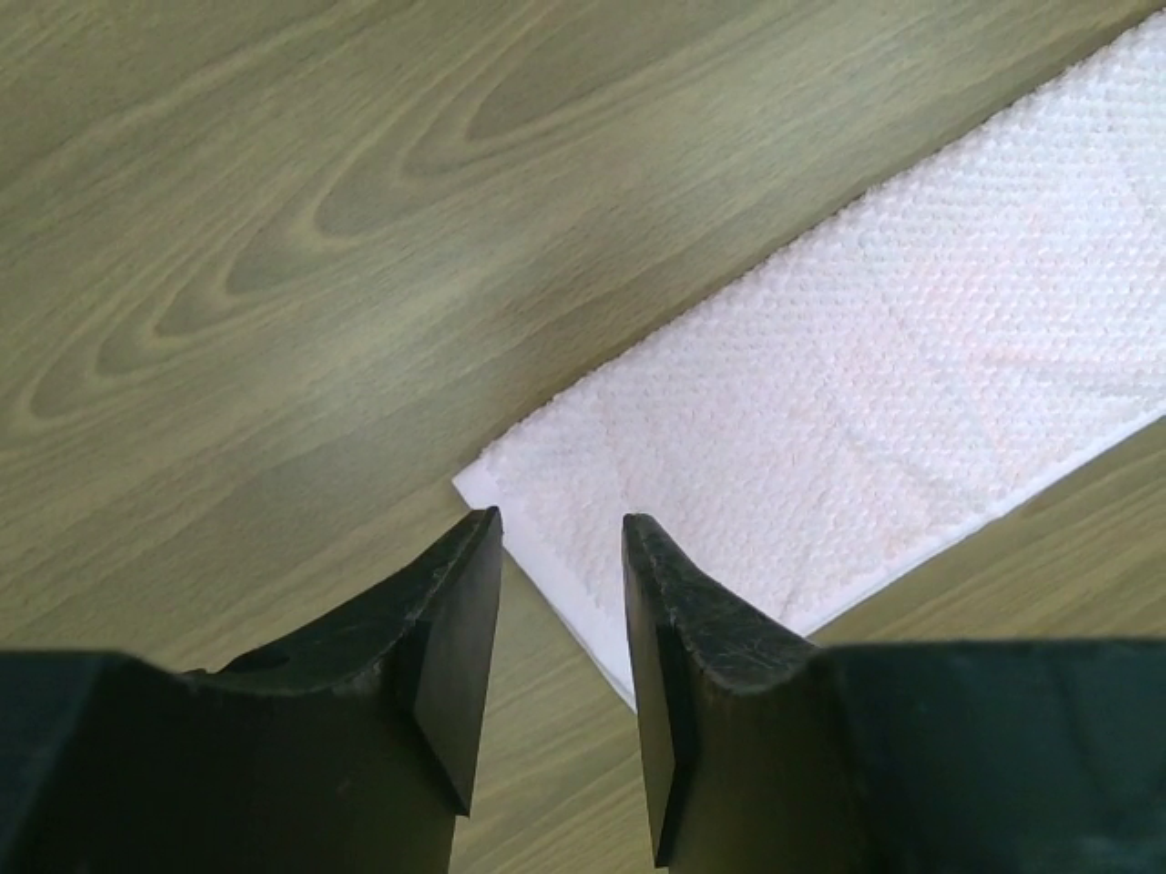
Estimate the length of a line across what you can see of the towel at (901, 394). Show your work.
Actual size: about 12.1 cm
Opposite edges: (803, 237), (982, 525)
Apparent size = sqrt((982 - 803)^2 + (525 - 237)^2) = 339 px
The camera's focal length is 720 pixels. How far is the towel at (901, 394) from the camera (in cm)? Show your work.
Depth = focal length * actual size / apparent size = 720 * 12.1 / 339 = 25.7 cm
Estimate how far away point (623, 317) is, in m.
0.239
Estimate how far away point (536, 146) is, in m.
0.228
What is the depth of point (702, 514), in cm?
25.2
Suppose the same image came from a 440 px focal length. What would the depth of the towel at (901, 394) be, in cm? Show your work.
Depth = focal length * actual size / apparent size = 440 * 12.1 / 339 = 15.7 cm
